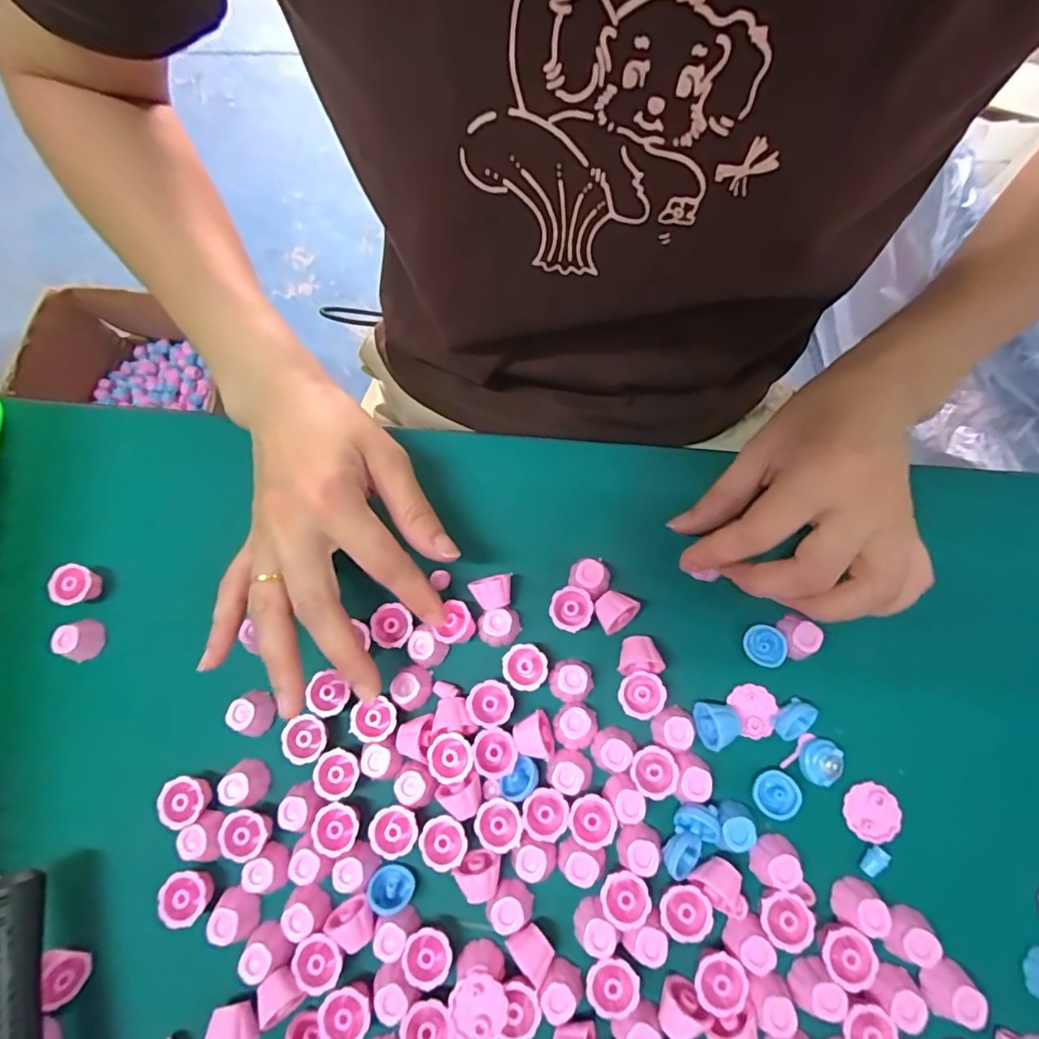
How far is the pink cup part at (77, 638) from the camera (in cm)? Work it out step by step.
Endpoints: (49, 641), (105, 641)
Actual span ≈ 2.8 cm
Span in the image = 105 - 49 = 56 px
Focal length ≈ 550 px
Depth = focal length × actual span / span in the image = 550 × 2.8 / 56 = 27.5 cm
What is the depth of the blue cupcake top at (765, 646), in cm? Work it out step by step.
Endpoints: (742, 646), (788, 646)
Actual span ≈ 2.2 cm
Span in the image = 788 - 742 = 46 px
Depth = focal length × actual span / span in the image = 550 × 2.2 / 46 = 26.3 cm
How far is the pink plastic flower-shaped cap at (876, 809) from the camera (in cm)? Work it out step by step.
Endpoints: (871, 781), (871, 844)
Actual span ≈ 2.7 cm
Span in the image = 844 - 781 = 63 px
Depth = focal length × actual span / span in the image = 550 × 2.7 / 63 = 23.6 cm
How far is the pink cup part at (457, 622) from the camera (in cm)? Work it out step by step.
Endpoints: (452, 598), (452, 644)
Actual span ≈ 2.2 cm
Span in the image = 644 - 598 = 46 px
Depth = focal length × actual span / span in the image = 550 × 2.2 / 46 = 26.3 cm
